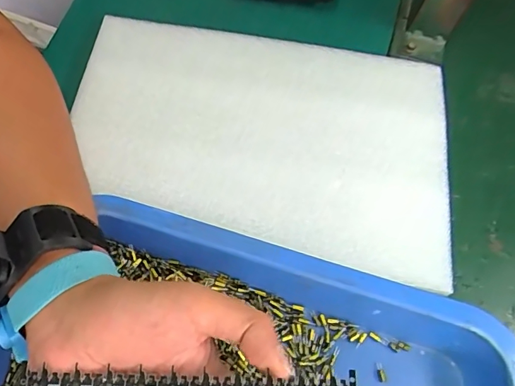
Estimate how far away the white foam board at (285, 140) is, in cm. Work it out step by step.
Endpoints: (77, 89), (449, 183)
Physical size ≈ 33.0 cm
Size in pixels = √((449 − 77)² + (183 − 89)²) = 384 px
Focal length ≈ 450 px
Distance = focal length × physical size ÷ size in pixels = 450 × 33.0 ÷ 384 = 38.7 cm
